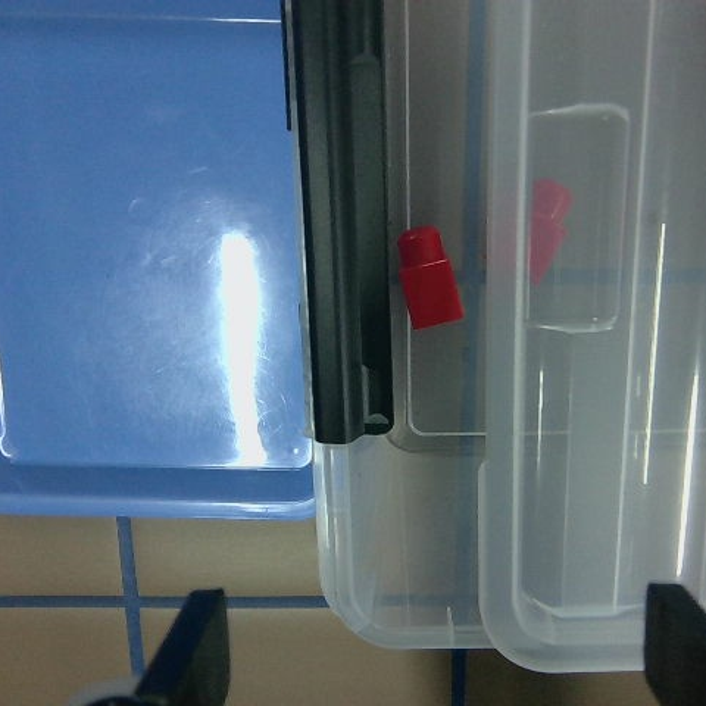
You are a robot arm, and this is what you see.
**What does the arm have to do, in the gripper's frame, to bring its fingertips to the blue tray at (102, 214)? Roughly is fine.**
left by 7 in, up by 5 in, forward by 11 in

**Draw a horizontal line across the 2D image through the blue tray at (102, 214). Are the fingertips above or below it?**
below

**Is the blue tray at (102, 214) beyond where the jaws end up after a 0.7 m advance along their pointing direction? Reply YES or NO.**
NO

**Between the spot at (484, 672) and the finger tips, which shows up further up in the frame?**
the finger tips

